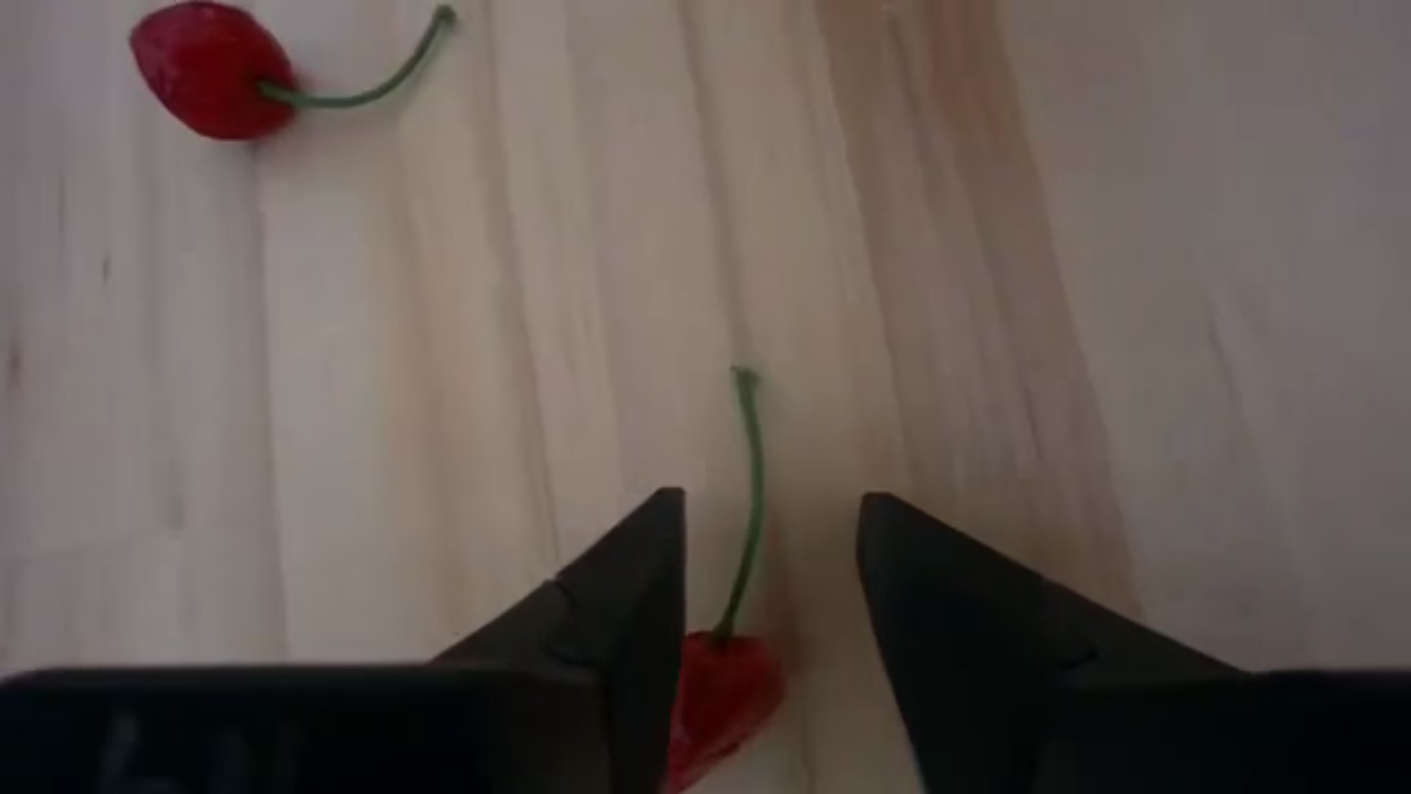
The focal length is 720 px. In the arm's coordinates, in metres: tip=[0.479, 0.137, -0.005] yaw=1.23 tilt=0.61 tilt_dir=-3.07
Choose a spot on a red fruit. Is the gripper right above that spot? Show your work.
Red fruit: pixel (733, 673)
Where the gripper would land: (777, 527)
Gap right in the image ≈ -0.006 m
Gap up in the image ≈ -0.020 m
Image right, in the arm's axes = (cos(yaw), sin(yaw)) = (cos(1.23), sin(1.23)) = (0.334, 0.942)
Image up, in the arm's axes = (-sin(yaw), cos(yaw)) = (-0.942, 0.334)
Move = gap right * image right + gap up * image up = -0.006 * (0.334, 0.942) + (-0.020) * (-0.942, 0.334) = (0.017, -0.012) m
New position = tip + move = (0.479, 0.137) + (0.017, -0.012) = (0.496, 0.125) m
Length of the move = sqrt(0.017^2 + (-0.012)^2) = 0.021 m
Lined up (within 0.02 m)? 0.021 >= 0.02, so no
